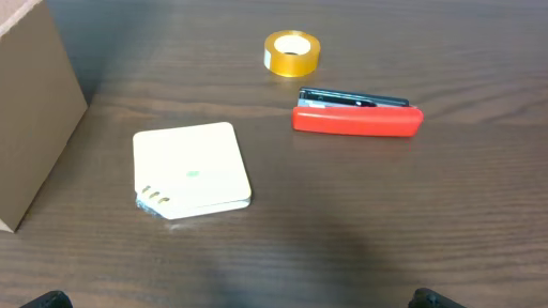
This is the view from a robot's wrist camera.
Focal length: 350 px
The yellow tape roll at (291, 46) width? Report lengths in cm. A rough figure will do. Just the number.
5
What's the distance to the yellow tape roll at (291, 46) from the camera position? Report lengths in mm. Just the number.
350
